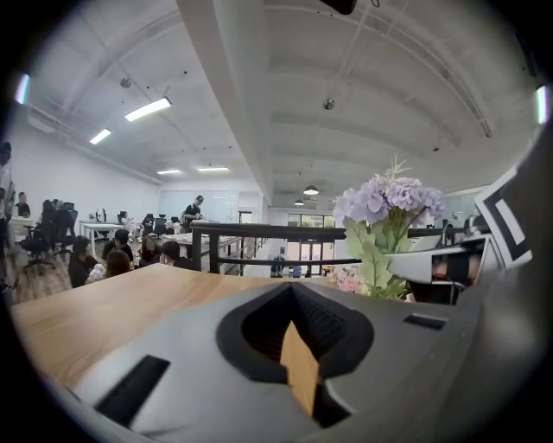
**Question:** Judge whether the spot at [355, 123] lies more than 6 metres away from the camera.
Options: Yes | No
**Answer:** No

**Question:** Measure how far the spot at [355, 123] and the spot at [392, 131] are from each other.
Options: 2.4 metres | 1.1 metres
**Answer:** 1.1 metres

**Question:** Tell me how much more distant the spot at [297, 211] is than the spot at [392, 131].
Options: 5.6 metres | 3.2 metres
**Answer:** 3.2 metres

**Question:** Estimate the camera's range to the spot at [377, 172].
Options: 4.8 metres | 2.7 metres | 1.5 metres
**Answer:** 4.8 metres

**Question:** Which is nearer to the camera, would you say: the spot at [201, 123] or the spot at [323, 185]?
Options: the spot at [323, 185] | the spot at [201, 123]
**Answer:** the spot at [201, 123]

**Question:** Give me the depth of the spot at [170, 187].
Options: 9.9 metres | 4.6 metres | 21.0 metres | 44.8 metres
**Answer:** 4.6 metres

